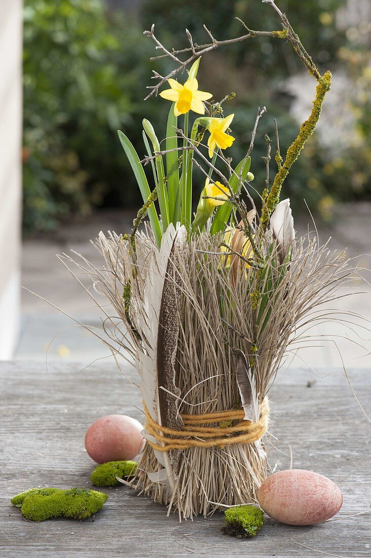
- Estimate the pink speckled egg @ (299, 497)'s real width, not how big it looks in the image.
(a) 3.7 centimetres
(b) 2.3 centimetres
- a
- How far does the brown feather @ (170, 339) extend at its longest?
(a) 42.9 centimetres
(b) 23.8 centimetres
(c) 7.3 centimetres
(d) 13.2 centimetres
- d
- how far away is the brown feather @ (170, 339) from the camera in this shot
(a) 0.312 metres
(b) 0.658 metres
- b
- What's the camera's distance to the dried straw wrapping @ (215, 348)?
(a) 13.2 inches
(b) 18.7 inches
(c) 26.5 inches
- c
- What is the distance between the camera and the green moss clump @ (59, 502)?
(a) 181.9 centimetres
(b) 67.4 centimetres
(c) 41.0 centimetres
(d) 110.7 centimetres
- b
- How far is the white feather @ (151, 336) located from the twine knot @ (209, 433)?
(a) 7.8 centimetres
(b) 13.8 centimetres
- a
